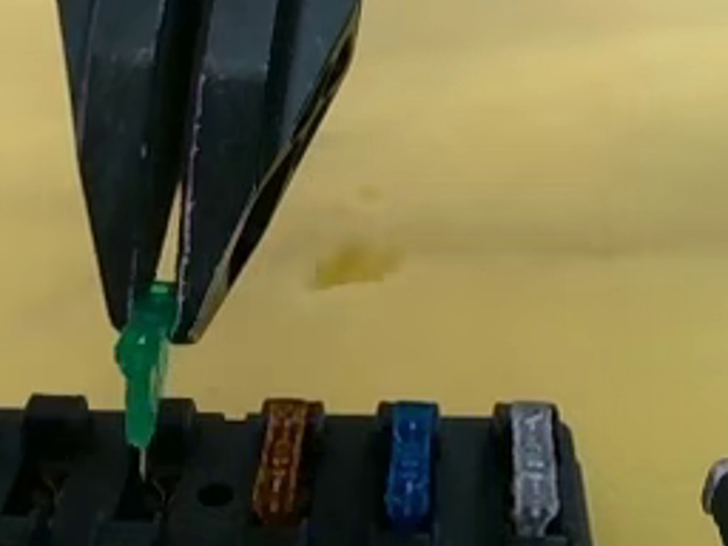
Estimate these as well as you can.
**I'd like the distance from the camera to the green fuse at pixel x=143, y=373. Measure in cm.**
12.1 cm

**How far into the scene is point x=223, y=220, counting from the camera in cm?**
11.8 cm

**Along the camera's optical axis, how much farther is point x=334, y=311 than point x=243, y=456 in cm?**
8.3 cm

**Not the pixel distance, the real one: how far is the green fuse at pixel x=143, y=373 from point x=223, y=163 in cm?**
2.5 cm

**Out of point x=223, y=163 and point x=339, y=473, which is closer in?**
Point x=223, y=163

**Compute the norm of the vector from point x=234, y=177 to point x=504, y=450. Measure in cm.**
5.2 cm

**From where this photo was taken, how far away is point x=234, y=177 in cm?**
11.7 cm

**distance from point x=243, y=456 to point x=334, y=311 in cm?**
8.5 cm

